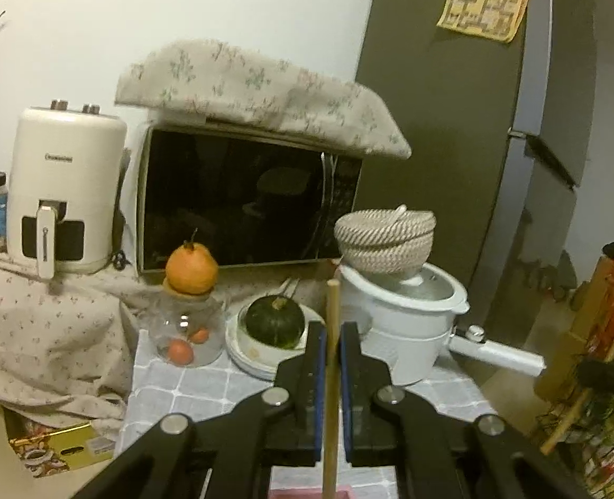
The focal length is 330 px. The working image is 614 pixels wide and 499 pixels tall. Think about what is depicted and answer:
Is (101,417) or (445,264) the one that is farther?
(445,264)

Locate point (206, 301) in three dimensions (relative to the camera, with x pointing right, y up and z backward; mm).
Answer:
(-157, -80, -486)

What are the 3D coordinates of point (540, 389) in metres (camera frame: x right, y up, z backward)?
(0.915, -0.562, -0.955)

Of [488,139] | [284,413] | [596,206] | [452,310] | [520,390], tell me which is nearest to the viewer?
[284,413]

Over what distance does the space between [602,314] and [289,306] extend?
2.118 ft

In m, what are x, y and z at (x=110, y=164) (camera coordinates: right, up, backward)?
(-0.352, 0.150, -0.490)

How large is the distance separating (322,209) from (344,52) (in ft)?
1.981

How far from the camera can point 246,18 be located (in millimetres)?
704

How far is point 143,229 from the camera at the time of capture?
1.560 ft

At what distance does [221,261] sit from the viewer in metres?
0.582

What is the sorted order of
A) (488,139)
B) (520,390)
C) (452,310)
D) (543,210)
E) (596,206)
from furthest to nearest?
1. (596,206)
2. (520,390)
3. (543,210)
4. (488,139)
5. (452,310)

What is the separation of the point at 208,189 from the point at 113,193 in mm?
202

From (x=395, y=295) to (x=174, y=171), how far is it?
39.1 centimetres

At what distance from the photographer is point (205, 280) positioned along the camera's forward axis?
1.485 ft

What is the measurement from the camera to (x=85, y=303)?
457 mm

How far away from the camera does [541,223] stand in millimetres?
698

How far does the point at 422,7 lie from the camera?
2.269 feet

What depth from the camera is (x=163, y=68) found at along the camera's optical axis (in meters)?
0.371

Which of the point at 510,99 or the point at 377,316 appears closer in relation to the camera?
the point at 377,316

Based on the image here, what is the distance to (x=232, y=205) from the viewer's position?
0.553 metres

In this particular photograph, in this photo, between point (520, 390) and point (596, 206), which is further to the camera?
point (596, 206)

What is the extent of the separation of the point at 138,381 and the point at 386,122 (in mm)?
672

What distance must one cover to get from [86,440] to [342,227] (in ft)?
2.171
